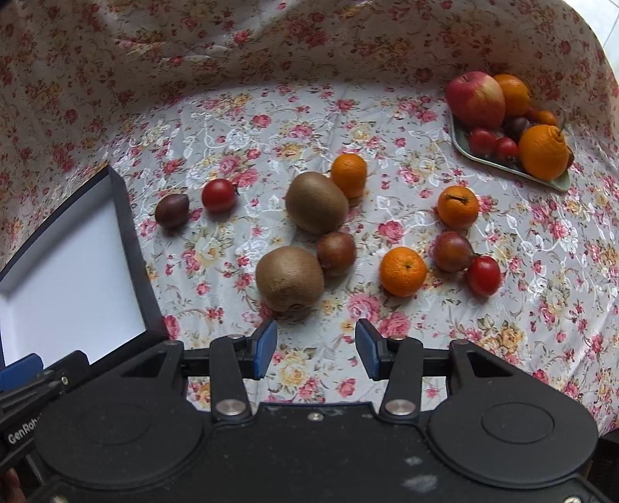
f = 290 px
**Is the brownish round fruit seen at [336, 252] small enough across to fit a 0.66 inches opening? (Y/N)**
N.

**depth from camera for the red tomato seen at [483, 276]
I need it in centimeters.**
~22.0 centimeters.

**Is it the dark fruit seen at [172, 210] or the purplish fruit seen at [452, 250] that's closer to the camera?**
The purplish fruit.

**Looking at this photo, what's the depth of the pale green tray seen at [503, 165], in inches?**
~11.1 inches.

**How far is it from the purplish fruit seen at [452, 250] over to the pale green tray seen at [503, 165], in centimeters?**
~15.9 centimeters.

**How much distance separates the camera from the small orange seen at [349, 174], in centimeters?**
~25.0 centimeters.

